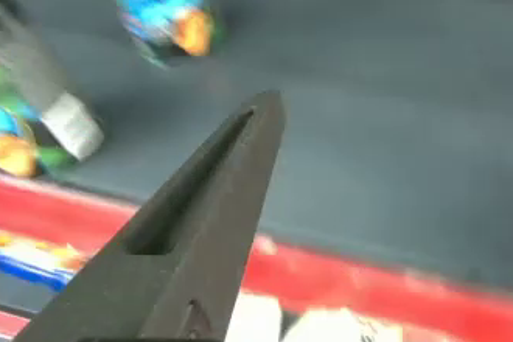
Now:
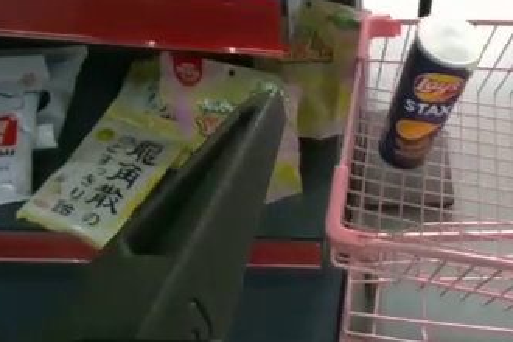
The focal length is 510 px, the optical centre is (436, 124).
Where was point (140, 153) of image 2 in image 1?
hidden
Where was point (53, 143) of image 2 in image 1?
hidden
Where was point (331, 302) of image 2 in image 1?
out of view
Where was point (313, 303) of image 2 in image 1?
out of view
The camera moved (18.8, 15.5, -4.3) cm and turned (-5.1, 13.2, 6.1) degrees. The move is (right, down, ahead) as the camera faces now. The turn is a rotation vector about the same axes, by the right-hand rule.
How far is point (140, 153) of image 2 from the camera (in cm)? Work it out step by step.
Same point in image 1: hidden, so can't triangulate
Depth by eye: about 67.9 cm
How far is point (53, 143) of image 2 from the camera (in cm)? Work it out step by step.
Same point in image 1: hidden, so can't triangulate
Depth by eye: about 67.5 cm
